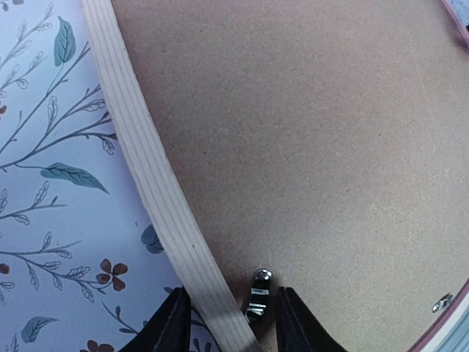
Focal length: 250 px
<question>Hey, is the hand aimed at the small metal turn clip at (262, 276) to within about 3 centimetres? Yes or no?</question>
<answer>Yes.</answer>
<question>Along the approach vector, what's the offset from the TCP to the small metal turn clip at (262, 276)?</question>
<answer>Roughly 6 millimetres.</answer>
